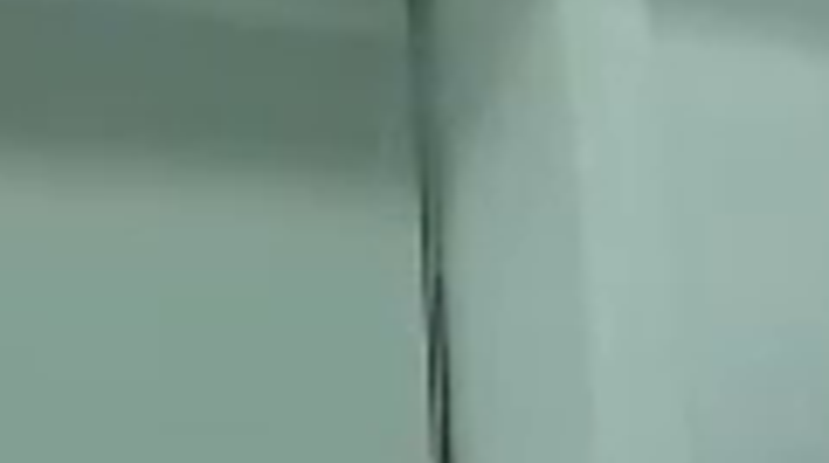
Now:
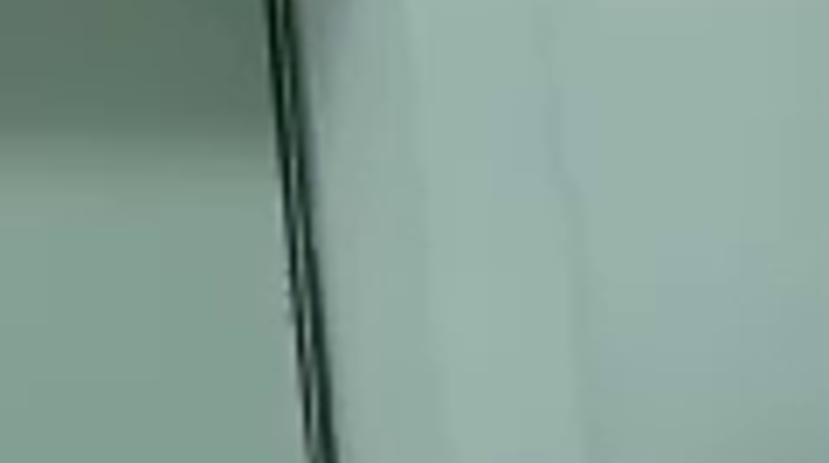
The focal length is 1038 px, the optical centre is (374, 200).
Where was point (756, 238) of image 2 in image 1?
[810, 289]
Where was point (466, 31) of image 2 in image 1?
[611, 107]
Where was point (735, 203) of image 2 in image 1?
[795, 260]
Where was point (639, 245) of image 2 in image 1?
[726, 288]
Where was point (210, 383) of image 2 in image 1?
[358, 386]
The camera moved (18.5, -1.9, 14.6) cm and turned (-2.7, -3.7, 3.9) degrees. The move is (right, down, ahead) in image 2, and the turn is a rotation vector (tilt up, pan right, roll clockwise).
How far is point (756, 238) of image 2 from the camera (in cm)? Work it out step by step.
Same point in image 1: (810, 289)
Lens distortion: too large to triangulate
Depth ≈ 78.2 cm
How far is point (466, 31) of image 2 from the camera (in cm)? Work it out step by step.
Same point in image 1: (611, 107)
Lens distortion: small
Corrected for the turn = (611, 107) rotated by (2.7, 3.7, -3.9) degrees = (675, 37)
Parallax in x = 675 - 466 = 209 px
Pixels from centre = 675 - 374 = 301 px
Depth = (focal length * move right - pixels from centre * move ahead) / parallax = (1038 * 18.5 - 301 * 14.6) / 209 = (19203 - 4394.6) / 209 = 14808.4 / 209 = 70.9 cm
